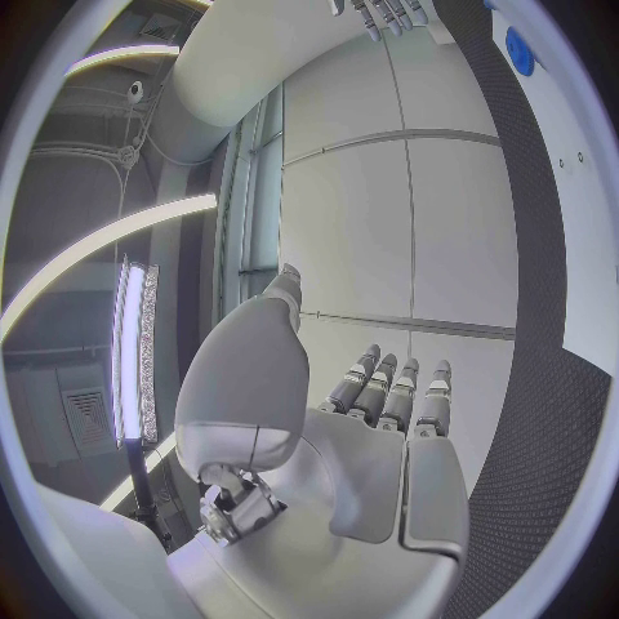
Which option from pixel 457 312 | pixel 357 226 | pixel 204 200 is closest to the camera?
pixel 457 312

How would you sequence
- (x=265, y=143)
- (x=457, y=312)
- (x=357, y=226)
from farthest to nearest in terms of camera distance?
(x=265, y=143) > (x=357, y=226) > (x=457, y=312)

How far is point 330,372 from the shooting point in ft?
3.490

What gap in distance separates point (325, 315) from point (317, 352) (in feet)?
0.672

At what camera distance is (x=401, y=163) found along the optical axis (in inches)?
30.96

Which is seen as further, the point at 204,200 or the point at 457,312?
the point at 204,200

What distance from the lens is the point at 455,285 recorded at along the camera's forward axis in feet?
2.319

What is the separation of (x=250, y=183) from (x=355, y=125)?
1590mm

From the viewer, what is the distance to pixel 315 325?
1.134 m

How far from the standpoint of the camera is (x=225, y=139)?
164.9cm

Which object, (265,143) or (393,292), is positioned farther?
(265,143)

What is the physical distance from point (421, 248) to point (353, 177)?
0.527m

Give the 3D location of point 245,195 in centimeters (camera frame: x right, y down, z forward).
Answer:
(-88.1, -125.6, 204.0)

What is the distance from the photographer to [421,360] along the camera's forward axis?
0.810 meters

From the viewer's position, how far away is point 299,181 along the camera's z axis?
1.116 metres

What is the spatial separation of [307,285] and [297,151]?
0.833 m

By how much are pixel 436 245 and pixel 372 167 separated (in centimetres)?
52.5

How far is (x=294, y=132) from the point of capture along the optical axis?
1088 millimetres

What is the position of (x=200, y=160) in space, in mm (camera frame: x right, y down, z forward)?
(-1382, -1518, 1604)

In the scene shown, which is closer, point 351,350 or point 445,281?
point 445,281

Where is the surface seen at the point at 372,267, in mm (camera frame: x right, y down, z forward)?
(342, -205, 941)

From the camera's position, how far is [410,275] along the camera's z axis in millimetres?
836

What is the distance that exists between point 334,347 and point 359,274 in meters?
0.389
